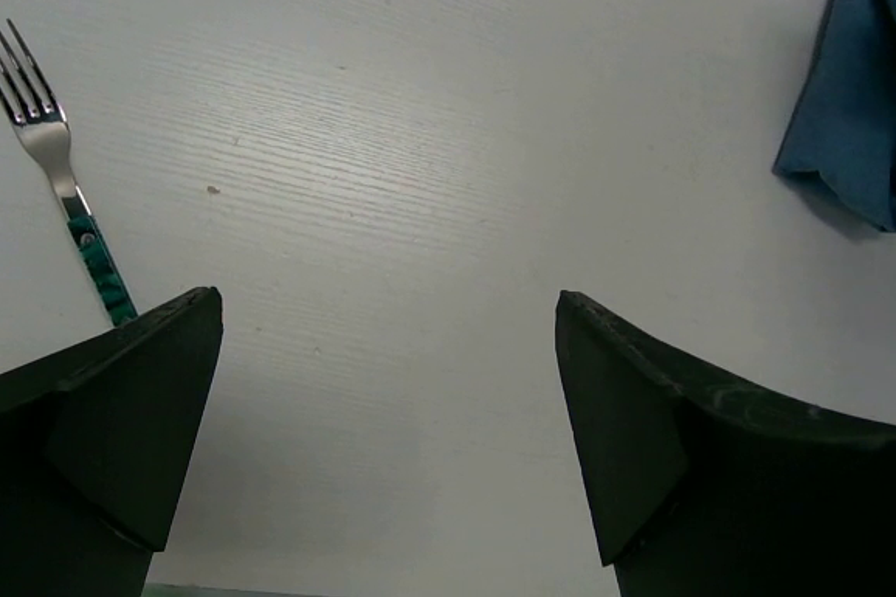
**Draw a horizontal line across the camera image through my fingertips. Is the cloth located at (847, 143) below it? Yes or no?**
No

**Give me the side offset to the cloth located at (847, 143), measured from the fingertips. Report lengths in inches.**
12.5 in to the right

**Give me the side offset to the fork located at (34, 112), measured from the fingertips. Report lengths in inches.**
7.3 in to the left

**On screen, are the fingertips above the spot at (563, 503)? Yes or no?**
Yes

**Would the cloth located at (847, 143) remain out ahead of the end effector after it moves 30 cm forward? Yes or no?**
No

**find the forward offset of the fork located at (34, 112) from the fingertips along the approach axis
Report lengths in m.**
0.161 m

